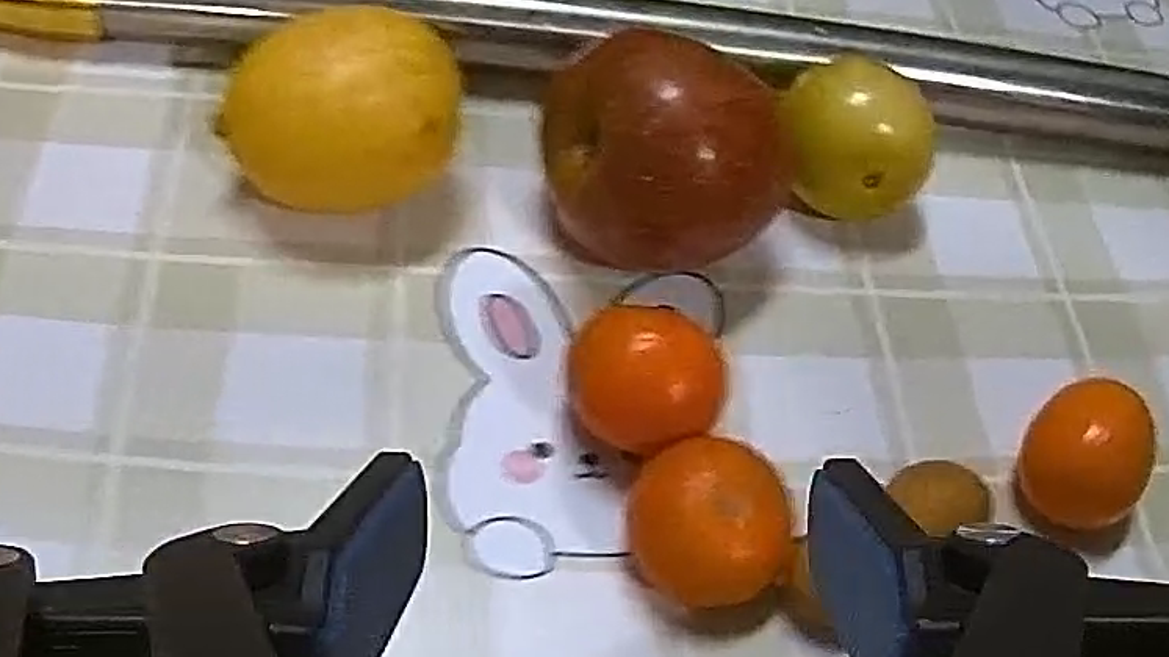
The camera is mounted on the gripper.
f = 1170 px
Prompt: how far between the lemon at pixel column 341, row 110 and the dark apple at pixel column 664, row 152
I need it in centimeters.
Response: About 7.9 centimeters.

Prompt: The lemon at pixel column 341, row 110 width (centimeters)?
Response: About 6.1 centimeters.

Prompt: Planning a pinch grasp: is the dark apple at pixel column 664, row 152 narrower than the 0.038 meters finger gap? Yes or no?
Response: No.

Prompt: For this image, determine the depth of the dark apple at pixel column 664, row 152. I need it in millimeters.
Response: About 281 millimeters.

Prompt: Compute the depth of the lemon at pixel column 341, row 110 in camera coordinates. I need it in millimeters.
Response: About 277 millimeters.

